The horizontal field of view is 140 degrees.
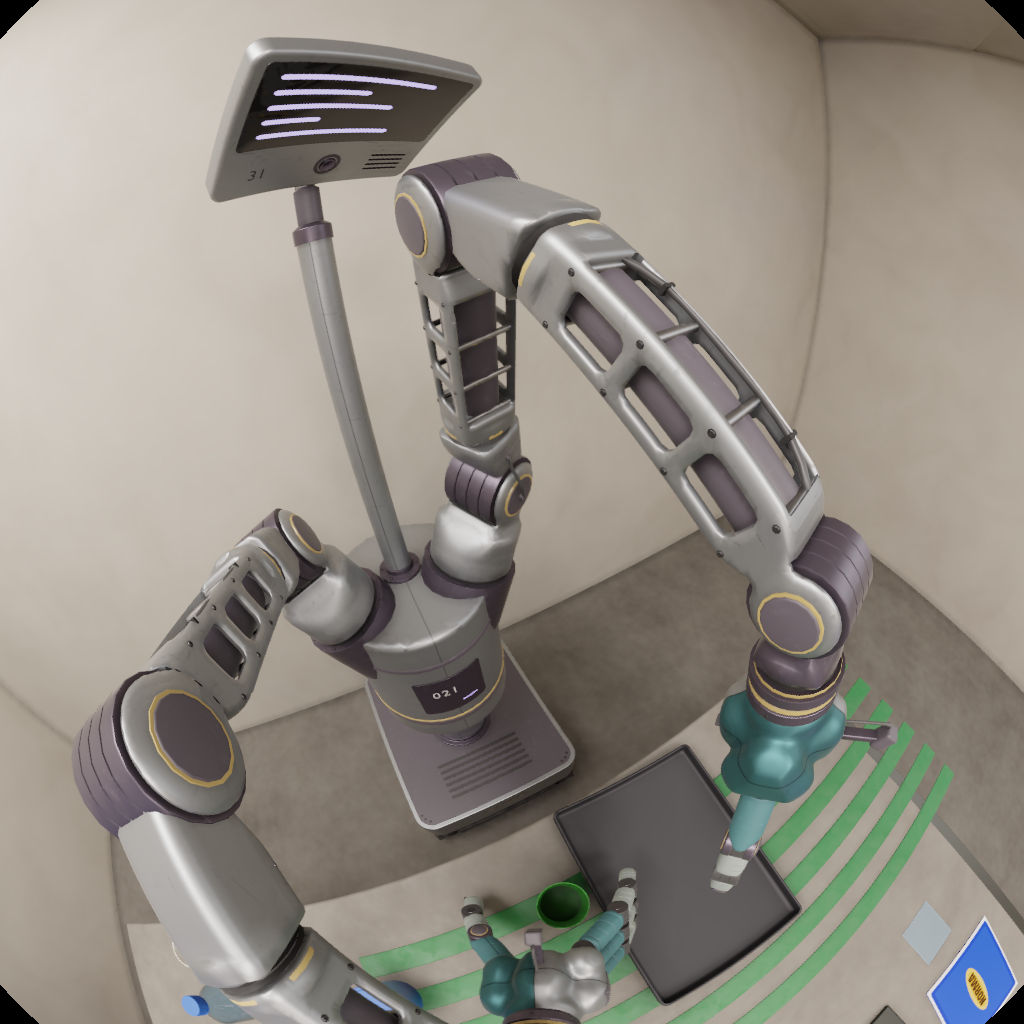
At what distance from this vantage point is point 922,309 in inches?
46.86

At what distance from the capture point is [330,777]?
1304mm

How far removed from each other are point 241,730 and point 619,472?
201.8 cm

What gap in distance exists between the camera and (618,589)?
1993 millimetres

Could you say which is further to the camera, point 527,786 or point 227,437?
point 527,786

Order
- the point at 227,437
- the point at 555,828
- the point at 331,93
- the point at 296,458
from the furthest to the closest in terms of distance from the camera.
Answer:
the point at 296,458 → the point at 227,437 → the point at 555,828 → the point at 331,93

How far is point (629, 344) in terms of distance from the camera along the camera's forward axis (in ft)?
0.750

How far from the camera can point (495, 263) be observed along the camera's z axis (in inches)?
10.95

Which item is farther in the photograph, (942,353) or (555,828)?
(942,353)

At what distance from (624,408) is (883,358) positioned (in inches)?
95.16

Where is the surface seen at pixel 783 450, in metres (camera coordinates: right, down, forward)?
(0.182, -0.041, 0.239)

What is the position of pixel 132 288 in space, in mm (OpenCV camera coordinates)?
(-858, -505, 574)

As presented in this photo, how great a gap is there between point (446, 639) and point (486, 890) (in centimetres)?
46.1

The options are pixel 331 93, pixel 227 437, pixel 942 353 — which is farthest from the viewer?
pixel 942 353

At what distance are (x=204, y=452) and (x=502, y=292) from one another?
3.199 feet

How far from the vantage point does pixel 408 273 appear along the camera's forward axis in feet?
2.963

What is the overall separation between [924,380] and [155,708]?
2.725m

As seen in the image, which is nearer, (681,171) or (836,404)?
(681,171)

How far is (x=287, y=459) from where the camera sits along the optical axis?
1.009 m

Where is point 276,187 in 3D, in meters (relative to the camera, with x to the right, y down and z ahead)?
(-0.287, -0.395, 0.346)

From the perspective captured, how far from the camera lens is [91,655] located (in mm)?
899

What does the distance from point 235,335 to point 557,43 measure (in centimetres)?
118.5

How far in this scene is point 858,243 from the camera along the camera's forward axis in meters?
1.348
